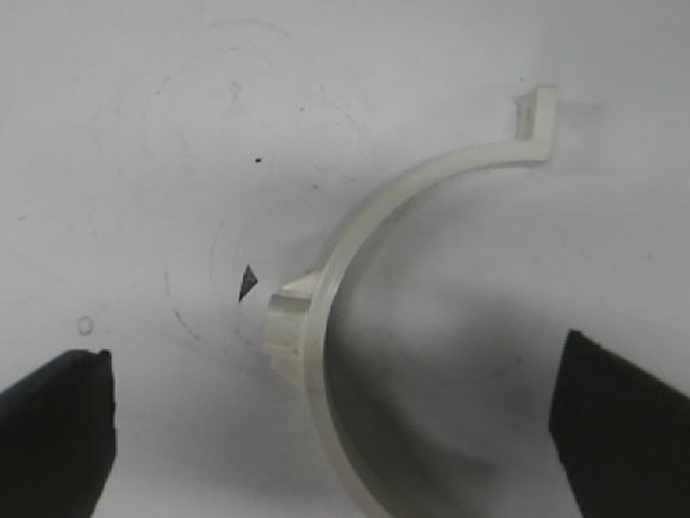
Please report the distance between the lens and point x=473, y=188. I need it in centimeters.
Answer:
Roughly 20.0 cm from the viewpoint.
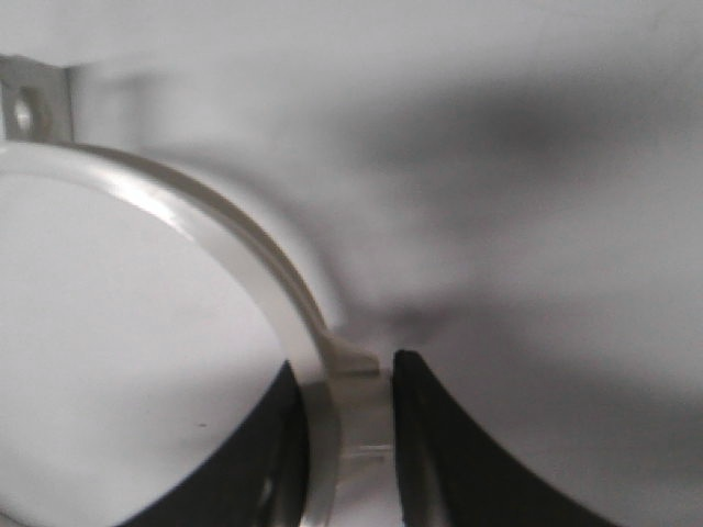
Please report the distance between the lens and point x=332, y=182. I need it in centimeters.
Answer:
Roughly 13.5 cm from the viewpoint.
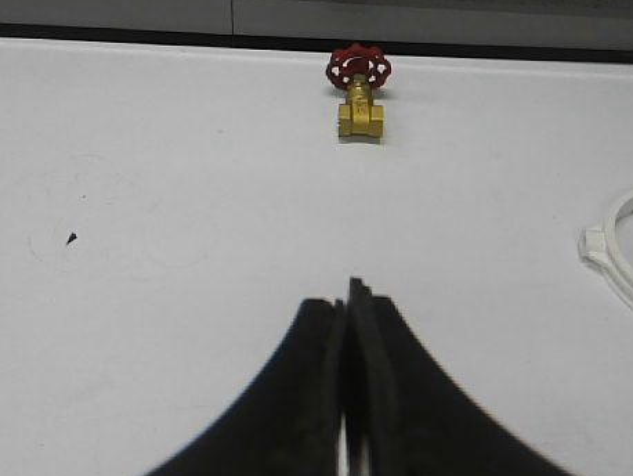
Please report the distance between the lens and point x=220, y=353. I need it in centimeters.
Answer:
Roughly 38.2 cm from the viewpoint.
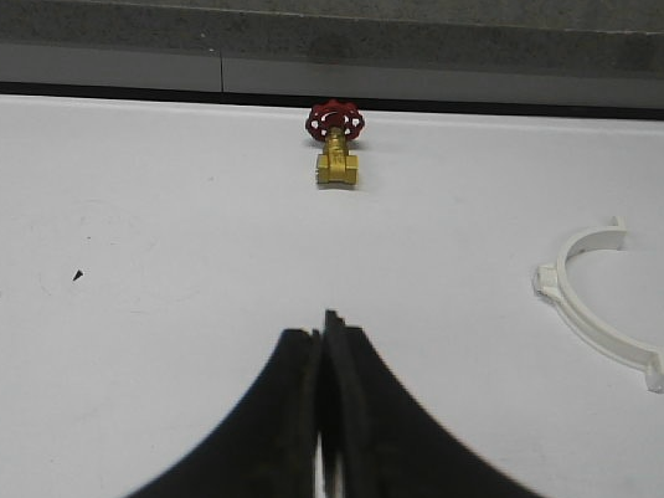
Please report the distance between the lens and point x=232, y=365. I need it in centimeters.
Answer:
Roughly 38.2 cm from the viewpoint.
